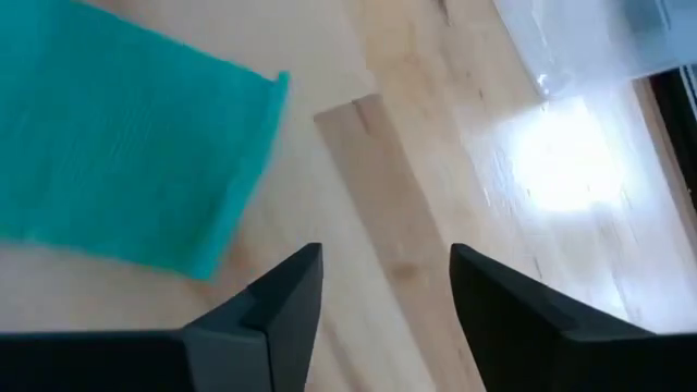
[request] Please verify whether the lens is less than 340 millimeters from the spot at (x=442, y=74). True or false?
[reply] true
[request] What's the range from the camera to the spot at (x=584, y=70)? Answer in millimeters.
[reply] approximately 281 millimeters
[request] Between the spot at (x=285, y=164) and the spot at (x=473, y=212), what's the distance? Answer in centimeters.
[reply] approximately 12.0 centimeters
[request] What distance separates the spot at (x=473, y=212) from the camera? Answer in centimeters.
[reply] approximately 22.0 centimeters
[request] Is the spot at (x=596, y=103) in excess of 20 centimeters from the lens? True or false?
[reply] true
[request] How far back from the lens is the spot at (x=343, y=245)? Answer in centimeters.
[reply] approximately 18.3 centimeters
